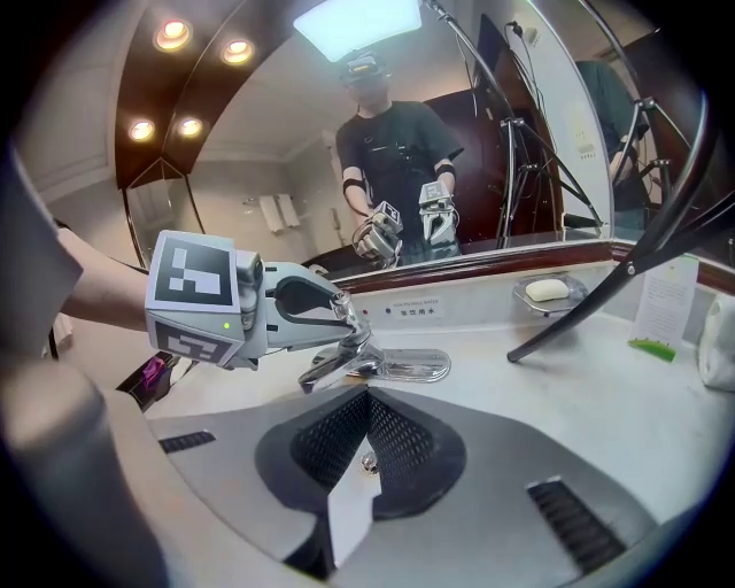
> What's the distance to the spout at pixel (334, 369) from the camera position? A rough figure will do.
It's roughly 19 centimeters from the lens.
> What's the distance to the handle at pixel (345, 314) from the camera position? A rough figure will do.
It's roughly 21 centimeters from the lens.
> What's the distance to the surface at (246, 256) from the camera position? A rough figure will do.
It's roughly 14 centimeters from the lens.
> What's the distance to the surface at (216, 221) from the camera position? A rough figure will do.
It's roughly 107 centimeters from the lens.
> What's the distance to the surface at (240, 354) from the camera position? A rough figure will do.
It's roughly 12 centimeters from the lens.
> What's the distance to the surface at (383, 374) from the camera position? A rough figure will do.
It's roughly 26 centimeters from the lens.
